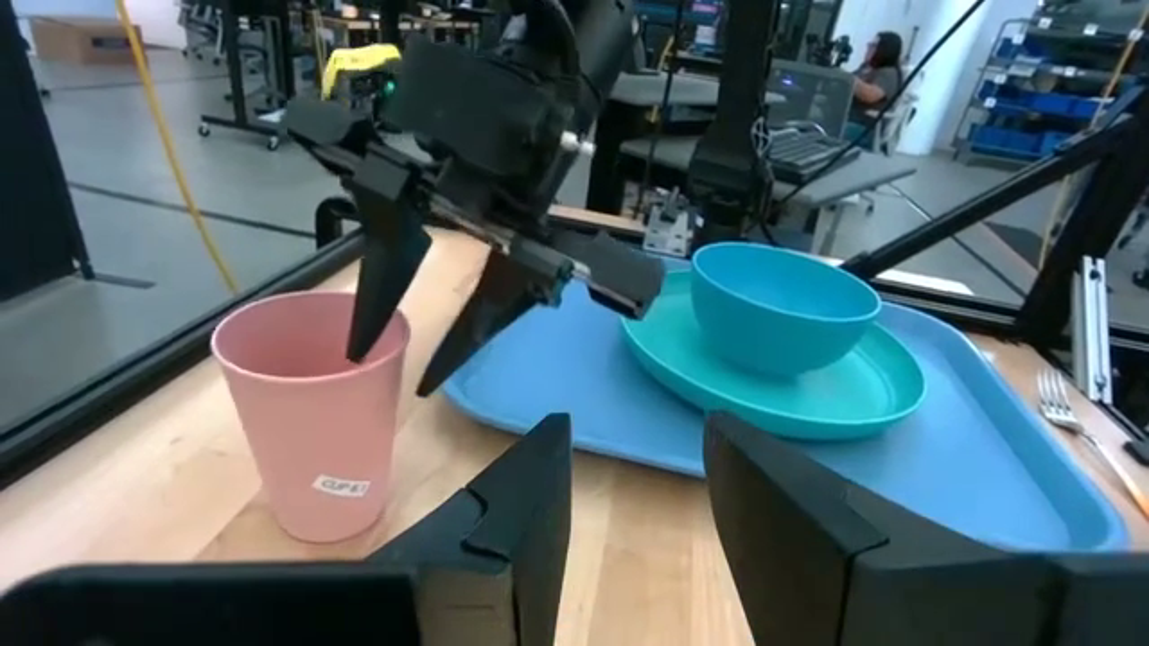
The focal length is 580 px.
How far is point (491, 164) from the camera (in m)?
0.199
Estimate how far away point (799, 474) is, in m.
0.077
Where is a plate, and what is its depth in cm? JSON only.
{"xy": [848, 401], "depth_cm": 46.7}
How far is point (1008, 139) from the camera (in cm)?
474.4
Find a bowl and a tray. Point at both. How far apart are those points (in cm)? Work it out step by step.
Bowl: pixel (763, 284), depth ≈ 53.2 cm
Tray: pixel (966, 463), depth ≈ 42.3 cm
Offset in the image plane ≈ 18.2 cm
Depth offset = 53.2 - 42.3 = 10.9 cm
Straight-line distance = sqrt(offset in the image plane^2 + depth offset^2) = sqrt(18.2^2 + 10.9^2) = 21.2 cm
